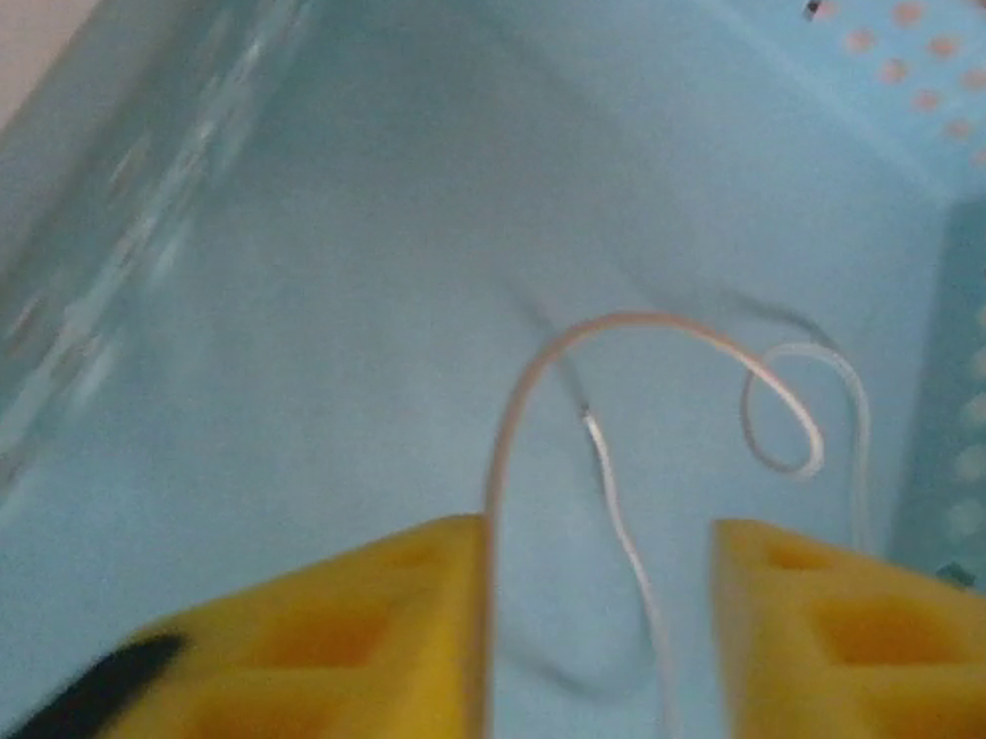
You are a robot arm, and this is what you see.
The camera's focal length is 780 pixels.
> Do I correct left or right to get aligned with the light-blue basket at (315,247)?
left
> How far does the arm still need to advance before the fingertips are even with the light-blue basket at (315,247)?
~0.063m
